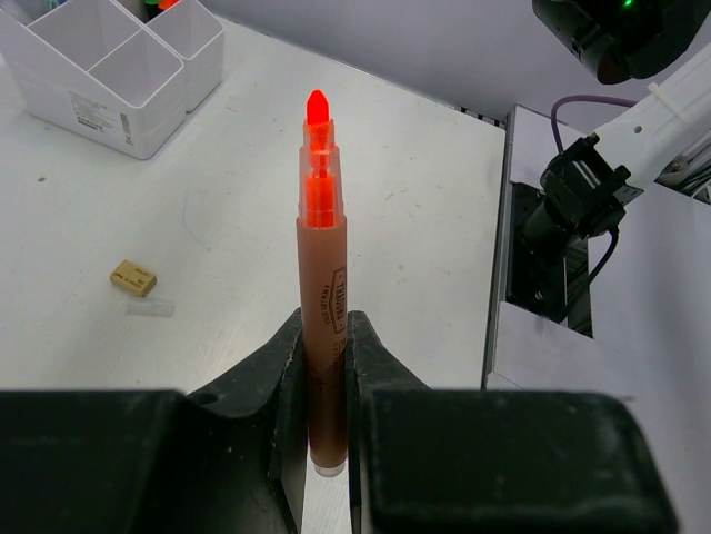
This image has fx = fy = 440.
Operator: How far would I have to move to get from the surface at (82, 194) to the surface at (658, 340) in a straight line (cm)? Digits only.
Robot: 67.0
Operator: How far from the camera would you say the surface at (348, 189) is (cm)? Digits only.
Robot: 52.6
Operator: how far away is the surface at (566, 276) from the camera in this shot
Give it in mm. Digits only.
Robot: 531
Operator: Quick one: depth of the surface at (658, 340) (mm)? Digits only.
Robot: 524
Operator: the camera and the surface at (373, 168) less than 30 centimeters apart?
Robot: nope
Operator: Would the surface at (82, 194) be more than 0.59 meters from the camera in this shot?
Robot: nope
